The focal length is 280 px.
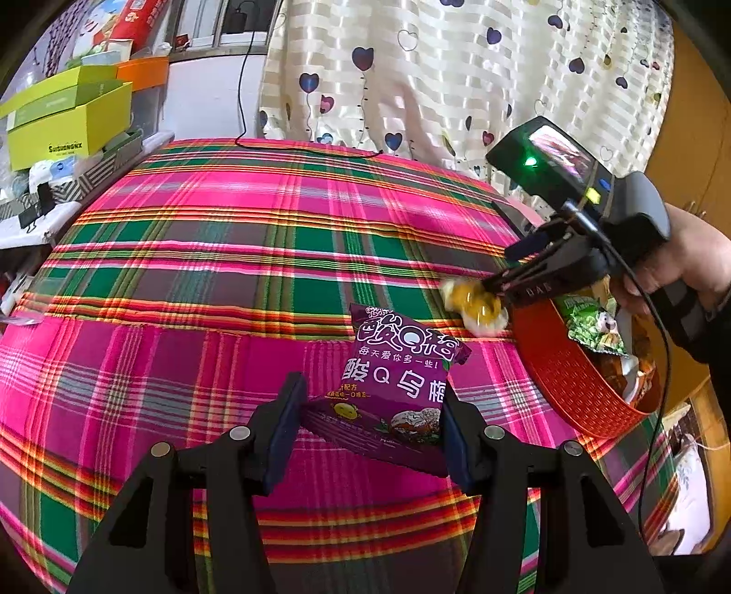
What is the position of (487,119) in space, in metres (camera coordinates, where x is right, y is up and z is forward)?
(0.338, 0.508, 0.585)

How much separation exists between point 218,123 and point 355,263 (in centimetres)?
61.6

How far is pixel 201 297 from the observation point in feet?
0.59

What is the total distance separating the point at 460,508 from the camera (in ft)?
0.40

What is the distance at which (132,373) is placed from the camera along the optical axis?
0.419ft

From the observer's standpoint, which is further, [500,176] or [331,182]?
[500,176]

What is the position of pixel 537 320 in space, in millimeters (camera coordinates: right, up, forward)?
(145, -12, 202)

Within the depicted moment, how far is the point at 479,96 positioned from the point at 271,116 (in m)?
0.51

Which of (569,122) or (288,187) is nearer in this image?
(288,187)

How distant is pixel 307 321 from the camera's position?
7.53 inches

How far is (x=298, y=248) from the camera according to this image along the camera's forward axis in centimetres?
24.6

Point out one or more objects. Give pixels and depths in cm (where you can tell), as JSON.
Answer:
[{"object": "purple snack packet", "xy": [398, 366], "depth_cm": 9.9}, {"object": "heart-patterned curtain", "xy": [457, 69]}, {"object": "pastry pack", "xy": [475, 306], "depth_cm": 22.5}, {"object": "plaid tablecloth", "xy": [274, 256], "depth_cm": 23.0}, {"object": "red basket", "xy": [571, 379], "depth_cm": 16.7}]

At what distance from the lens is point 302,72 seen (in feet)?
1.33

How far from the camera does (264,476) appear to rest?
62 mm

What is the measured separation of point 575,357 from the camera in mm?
163

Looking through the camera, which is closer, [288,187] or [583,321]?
[583,321]

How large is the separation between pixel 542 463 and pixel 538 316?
174mm

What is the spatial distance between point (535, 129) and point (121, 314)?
31.5cm
